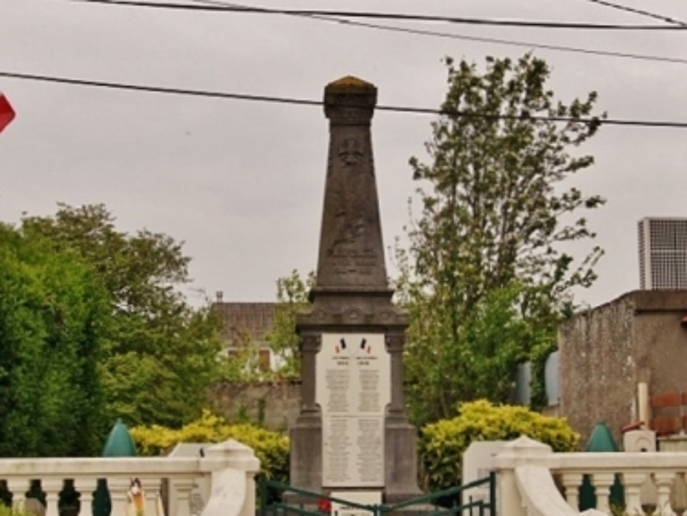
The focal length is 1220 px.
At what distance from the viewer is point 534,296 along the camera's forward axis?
2845 cm

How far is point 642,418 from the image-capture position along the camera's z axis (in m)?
20.2

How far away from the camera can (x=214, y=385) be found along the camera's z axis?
36644 mm

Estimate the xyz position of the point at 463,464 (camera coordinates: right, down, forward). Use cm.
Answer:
(138, 237, 1399)

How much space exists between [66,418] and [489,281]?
1183cm

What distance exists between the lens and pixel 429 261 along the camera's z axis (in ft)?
94.2

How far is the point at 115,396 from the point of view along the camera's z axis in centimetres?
2802

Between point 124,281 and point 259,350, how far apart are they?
25206mm

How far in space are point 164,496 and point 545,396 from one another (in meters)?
17.3

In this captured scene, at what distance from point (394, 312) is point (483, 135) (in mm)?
14060

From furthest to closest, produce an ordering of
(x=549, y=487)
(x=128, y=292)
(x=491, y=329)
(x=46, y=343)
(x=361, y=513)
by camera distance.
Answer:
1. (x=128, y=292)
2. (x=491, y=329)
3. (x=46, y=343)
4. (x=361, y=513)
5. (x=549, y=487)

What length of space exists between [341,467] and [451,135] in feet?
48.5

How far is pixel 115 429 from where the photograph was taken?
43.9ft

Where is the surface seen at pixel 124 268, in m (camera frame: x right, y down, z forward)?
(-5.96, 0.30, 33.40)

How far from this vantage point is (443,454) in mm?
15788

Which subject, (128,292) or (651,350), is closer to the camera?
(651,350)

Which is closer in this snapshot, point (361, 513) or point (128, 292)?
point (361, 513)

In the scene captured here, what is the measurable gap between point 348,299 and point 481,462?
267cm

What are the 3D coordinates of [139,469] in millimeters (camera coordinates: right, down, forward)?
(-1630, 1689, 9736)

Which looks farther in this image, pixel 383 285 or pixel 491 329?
pixel 491 329

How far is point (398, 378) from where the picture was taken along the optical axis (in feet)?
48.1

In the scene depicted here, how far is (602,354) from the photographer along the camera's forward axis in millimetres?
22477

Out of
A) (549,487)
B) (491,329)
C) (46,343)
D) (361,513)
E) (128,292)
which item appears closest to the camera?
(549,487)
